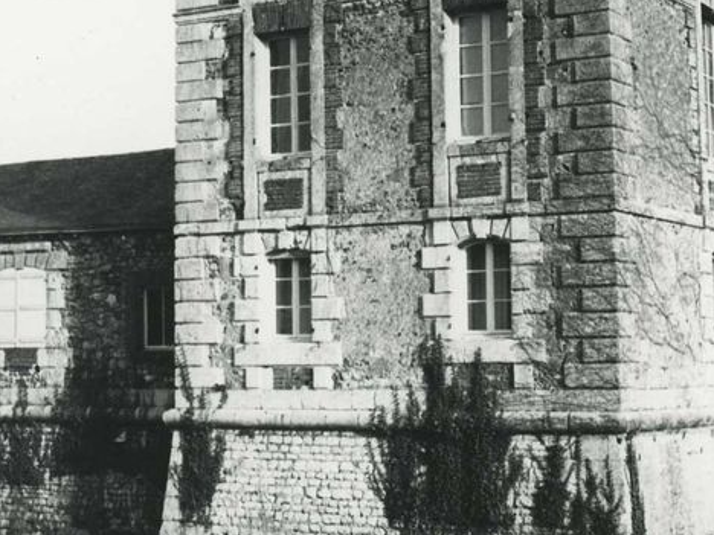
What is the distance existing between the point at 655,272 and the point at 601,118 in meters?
2.01

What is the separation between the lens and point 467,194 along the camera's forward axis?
17.1m

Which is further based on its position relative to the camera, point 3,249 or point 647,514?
point 3,249

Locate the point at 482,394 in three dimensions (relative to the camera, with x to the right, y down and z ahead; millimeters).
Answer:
(1416, 1433, 16664)

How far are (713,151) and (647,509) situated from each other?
528cm

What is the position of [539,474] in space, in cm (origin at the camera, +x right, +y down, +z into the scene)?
(200, 229, 1634)

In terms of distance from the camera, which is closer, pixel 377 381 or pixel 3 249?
pixel 377 381

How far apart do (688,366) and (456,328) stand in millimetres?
3007

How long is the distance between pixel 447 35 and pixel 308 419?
4.89 m

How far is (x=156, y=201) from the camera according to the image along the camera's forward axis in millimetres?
21745

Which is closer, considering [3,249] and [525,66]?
[525,66]

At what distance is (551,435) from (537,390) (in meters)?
0.52

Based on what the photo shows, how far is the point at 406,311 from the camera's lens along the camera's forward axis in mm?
17232

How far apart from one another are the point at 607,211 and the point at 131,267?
305 inches

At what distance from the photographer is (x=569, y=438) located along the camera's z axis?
16296 millimetres

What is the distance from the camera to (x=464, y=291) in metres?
17.0

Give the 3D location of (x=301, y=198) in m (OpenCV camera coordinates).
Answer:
(-0.69, -0.85, 17.97)

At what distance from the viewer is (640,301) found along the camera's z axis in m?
16.7

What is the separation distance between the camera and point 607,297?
1625 cm

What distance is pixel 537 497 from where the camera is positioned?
1628 centimetres

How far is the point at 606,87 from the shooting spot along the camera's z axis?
1642cm
